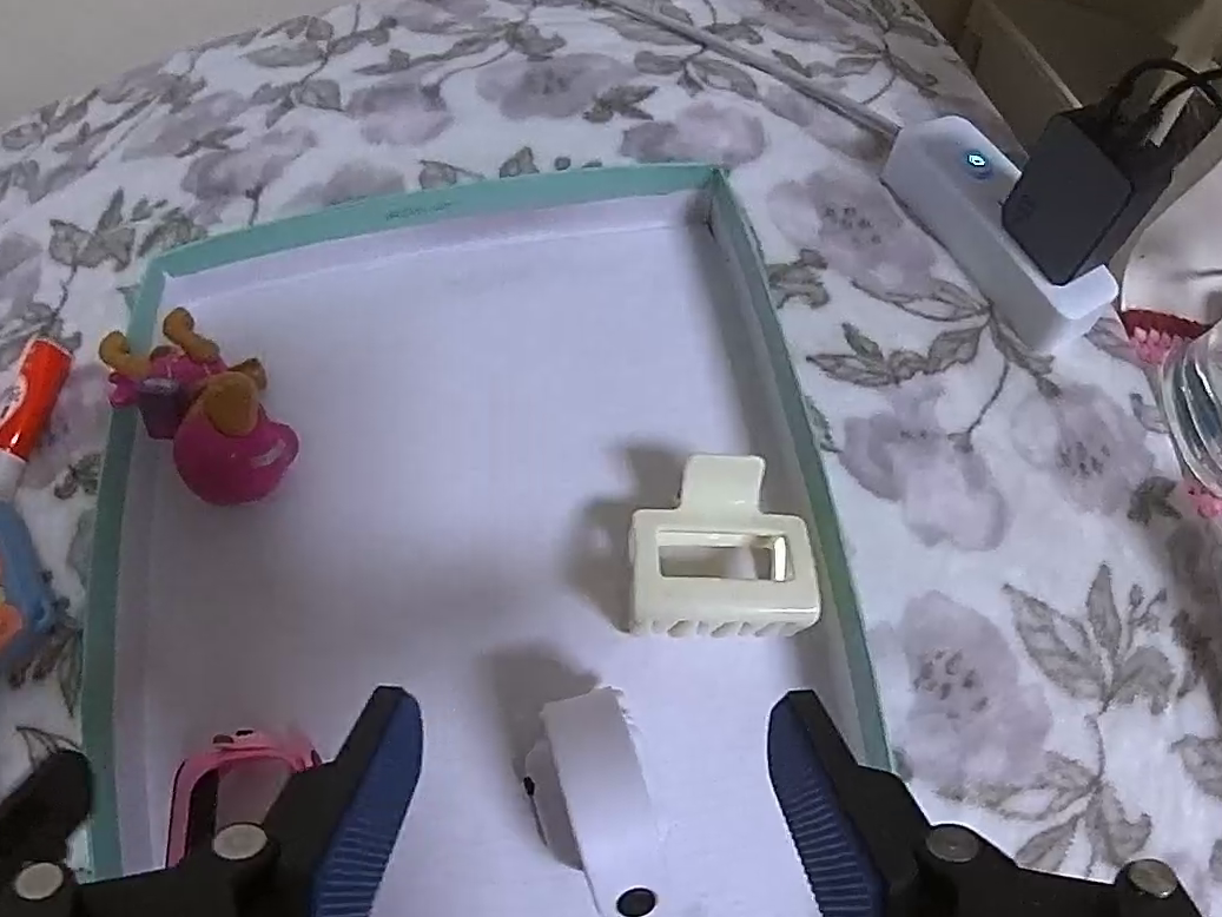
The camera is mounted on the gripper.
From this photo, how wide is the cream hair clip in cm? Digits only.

5.2

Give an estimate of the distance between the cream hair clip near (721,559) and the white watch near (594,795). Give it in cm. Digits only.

8.3

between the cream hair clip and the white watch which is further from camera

cream hair clip

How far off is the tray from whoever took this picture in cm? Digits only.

20.5

